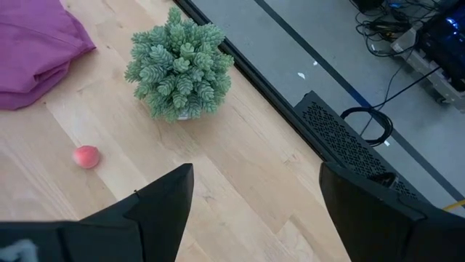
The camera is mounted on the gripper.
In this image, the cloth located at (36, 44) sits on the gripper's left.
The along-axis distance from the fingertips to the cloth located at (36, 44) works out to 11.7 in.
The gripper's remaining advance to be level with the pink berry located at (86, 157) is 8.0 in.
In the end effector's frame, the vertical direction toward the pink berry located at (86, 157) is down.
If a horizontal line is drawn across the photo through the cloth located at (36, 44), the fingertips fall below it.
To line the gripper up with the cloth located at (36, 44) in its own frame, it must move 2.2 in up.
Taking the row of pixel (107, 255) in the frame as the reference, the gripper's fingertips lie above it.
